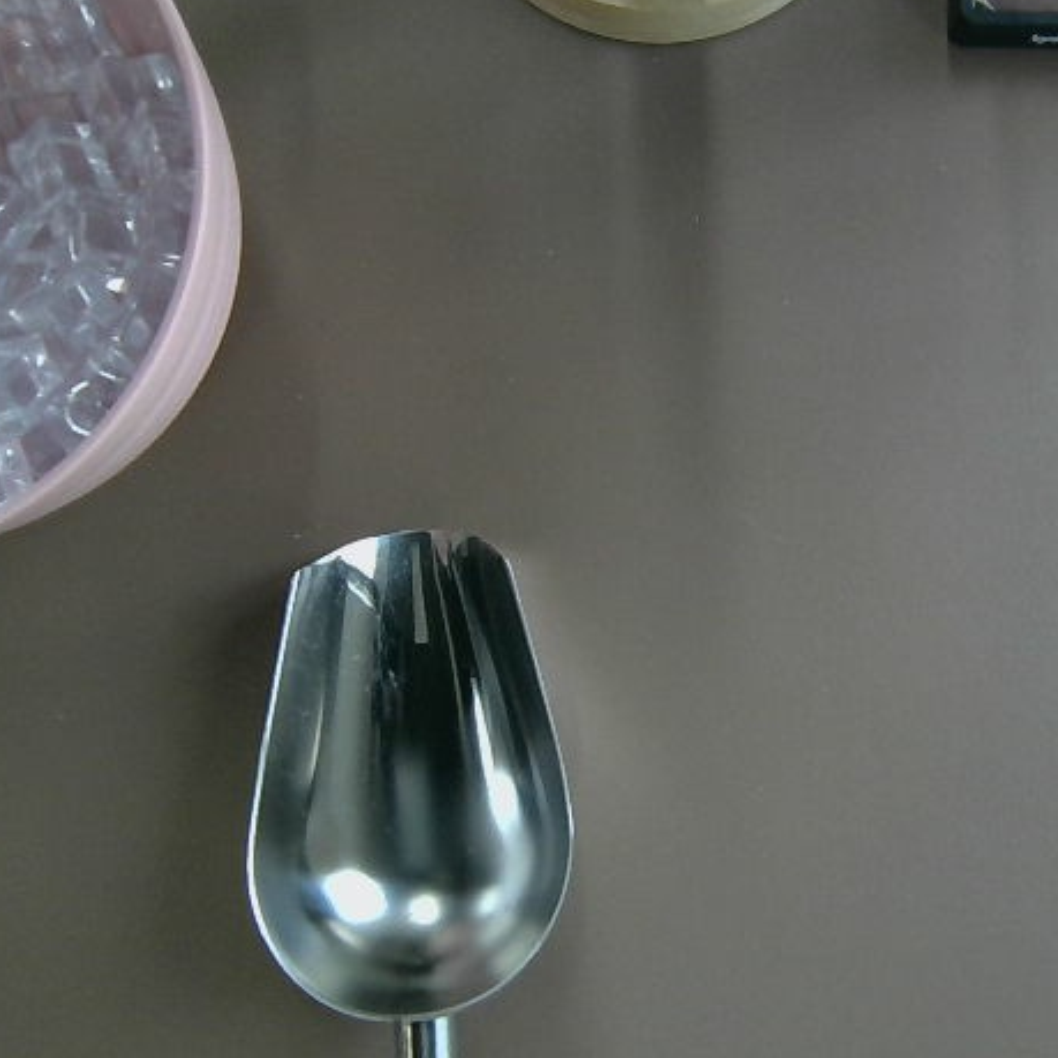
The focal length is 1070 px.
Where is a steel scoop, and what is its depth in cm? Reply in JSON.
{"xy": [411, 821], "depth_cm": 32.8}
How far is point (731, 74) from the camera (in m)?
0.359
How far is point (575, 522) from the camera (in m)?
0.356
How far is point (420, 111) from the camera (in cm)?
35.9
